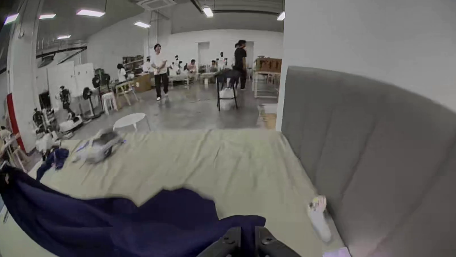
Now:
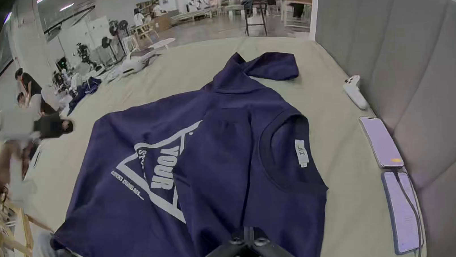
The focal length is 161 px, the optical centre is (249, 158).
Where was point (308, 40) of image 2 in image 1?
[274, 132]
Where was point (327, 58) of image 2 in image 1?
[293, 161]
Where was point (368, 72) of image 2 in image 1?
[338, 189]
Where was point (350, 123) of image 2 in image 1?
out of view
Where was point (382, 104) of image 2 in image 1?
[349, 234]
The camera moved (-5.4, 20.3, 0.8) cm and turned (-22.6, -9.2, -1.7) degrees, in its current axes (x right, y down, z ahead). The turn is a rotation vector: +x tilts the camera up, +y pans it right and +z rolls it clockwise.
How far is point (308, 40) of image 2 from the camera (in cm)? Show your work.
Match in image 1: (274, 132)
Lens distortion: too large to triangulate
Depth by eye ≈ 73.3 cm
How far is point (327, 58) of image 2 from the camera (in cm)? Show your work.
Match in image 1: (293, 161)
Lens distortion: too large to triangulate
Depth by eye ≈ 55.4 cm
